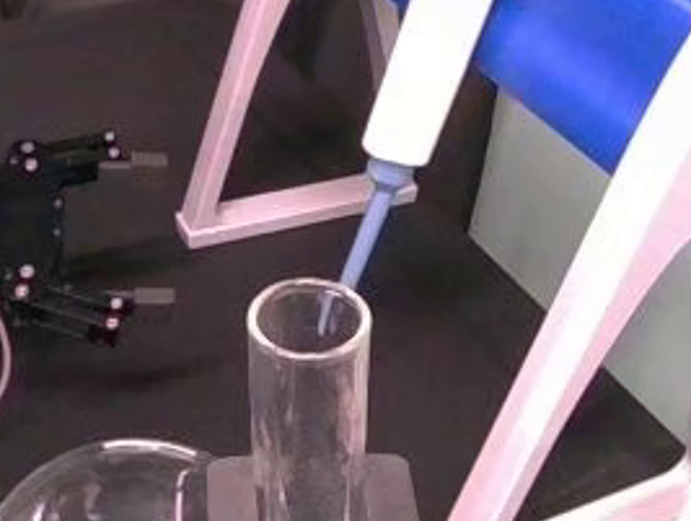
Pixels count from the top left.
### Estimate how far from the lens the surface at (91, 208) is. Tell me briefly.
I'd estimate 64.8 centimetres.

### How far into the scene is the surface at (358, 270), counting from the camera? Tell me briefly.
47.3 centimetres or so.

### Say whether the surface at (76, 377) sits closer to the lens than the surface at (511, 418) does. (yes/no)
No

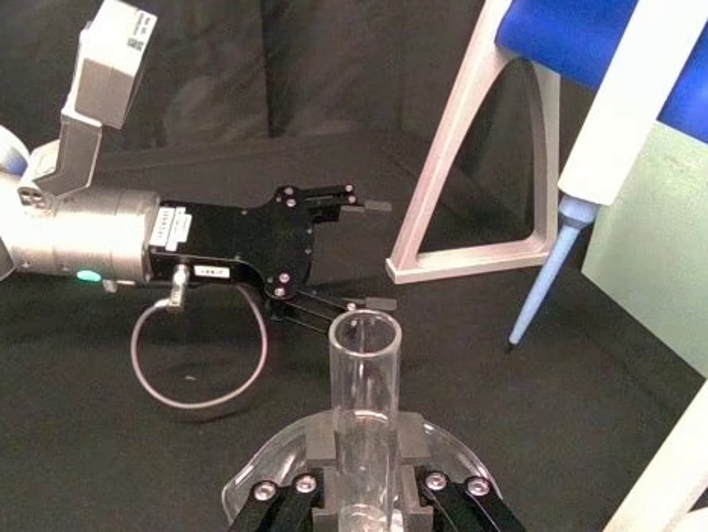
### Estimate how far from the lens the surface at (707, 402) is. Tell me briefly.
I'd estimate 26.6 centimetres.

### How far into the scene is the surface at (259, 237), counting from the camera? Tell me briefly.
36.2 centimetres or so.

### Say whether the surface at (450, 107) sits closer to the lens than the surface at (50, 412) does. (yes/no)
No

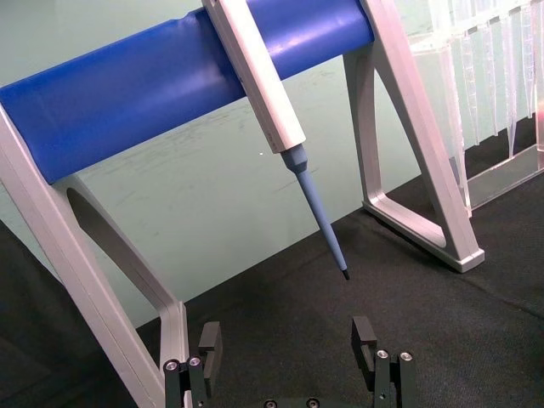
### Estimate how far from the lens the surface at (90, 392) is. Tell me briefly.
I'd estimate 33.4 centimetres.

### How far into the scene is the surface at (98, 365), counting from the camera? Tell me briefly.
36.2 centimetres or so.

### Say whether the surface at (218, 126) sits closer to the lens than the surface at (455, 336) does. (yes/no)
No

